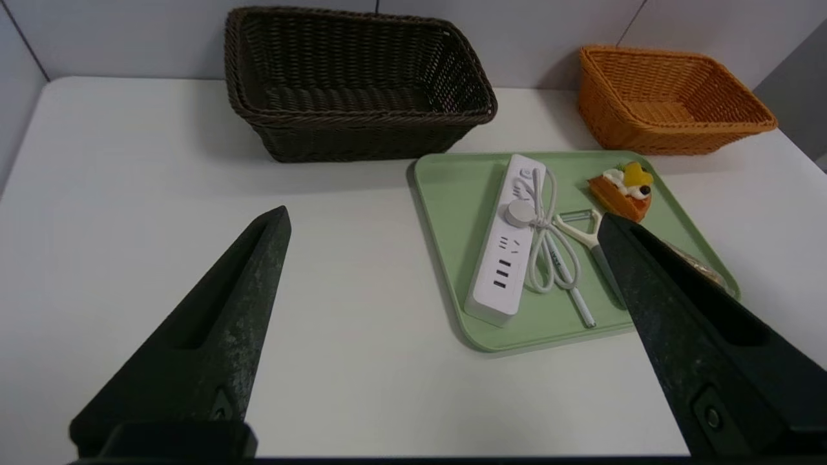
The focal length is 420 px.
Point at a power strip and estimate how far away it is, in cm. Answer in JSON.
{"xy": [492, 301], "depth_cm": 40.9}
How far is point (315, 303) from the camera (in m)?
0.41
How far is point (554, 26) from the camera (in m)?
0.61
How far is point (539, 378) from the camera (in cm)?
40.7
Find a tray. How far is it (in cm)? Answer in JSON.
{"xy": [457, 176], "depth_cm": 54.6}
